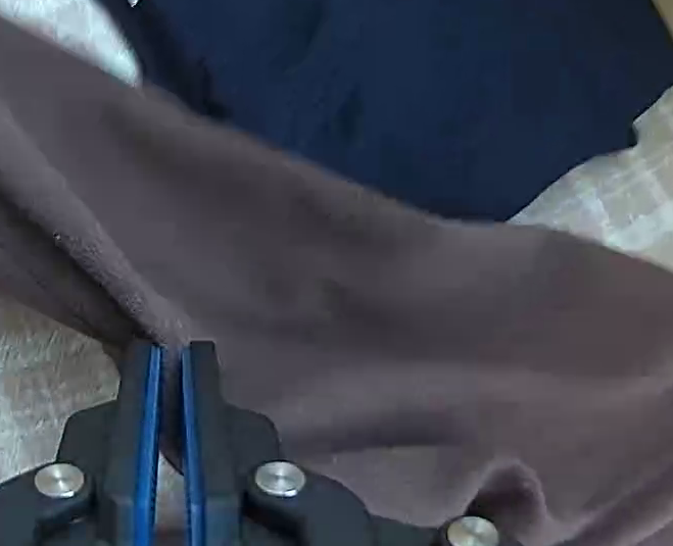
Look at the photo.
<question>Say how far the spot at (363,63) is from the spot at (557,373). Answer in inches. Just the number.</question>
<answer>4.8</answer>
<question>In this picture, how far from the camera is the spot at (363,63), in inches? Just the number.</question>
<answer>8.5</answer>
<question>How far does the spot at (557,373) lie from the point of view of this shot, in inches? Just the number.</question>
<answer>7.3</answer>
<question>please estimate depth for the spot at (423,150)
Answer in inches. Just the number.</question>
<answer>8.2</answer>
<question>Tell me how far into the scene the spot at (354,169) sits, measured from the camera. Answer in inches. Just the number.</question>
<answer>7.8</answer>
